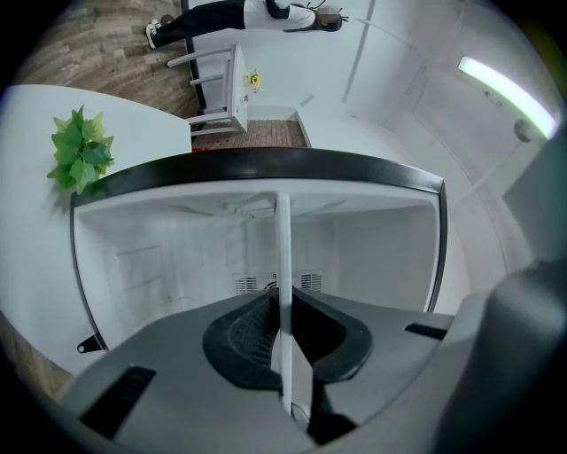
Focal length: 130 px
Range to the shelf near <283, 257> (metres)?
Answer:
0.091 m
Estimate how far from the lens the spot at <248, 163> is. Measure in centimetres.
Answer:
7.0 cm
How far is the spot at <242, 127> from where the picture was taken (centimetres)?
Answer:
125.2 cm
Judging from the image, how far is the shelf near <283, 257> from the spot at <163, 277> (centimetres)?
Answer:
30.9 cm
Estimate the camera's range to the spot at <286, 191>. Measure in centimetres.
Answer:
9.0 cm
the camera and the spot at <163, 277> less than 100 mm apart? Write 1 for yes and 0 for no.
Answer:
0
